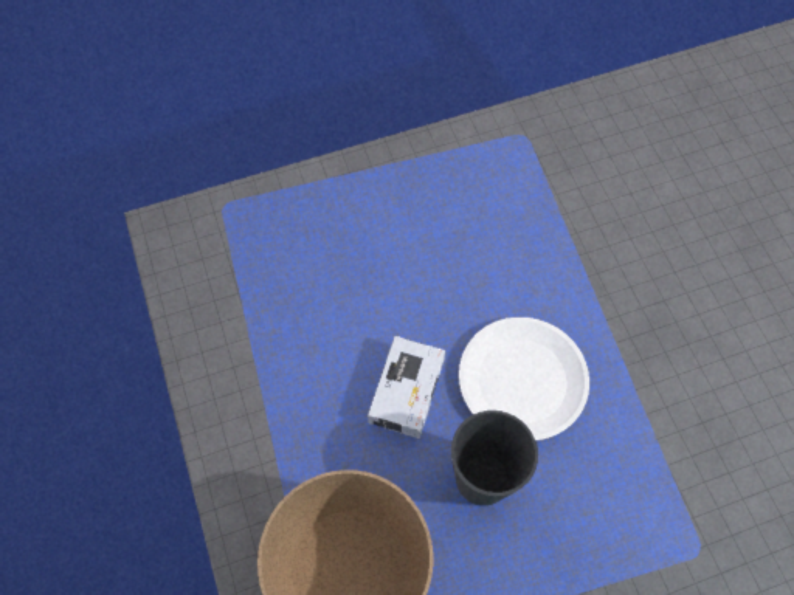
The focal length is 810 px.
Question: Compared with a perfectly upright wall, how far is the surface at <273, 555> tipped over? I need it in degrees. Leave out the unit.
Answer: 8

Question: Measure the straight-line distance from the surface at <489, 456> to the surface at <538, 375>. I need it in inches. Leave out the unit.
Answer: 4.0

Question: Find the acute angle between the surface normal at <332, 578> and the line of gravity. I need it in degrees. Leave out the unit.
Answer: 0

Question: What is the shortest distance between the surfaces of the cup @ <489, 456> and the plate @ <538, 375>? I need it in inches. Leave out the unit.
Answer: 0.6

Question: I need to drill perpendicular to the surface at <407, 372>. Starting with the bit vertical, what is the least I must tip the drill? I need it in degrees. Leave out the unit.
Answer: 0

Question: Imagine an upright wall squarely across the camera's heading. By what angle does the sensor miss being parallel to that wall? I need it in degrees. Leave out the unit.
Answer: 65

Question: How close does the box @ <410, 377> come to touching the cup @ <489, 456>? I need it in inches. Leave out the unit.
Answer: 1.7

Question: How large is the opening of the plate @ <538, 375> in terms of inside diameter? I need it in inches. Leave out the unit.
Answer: 4.8

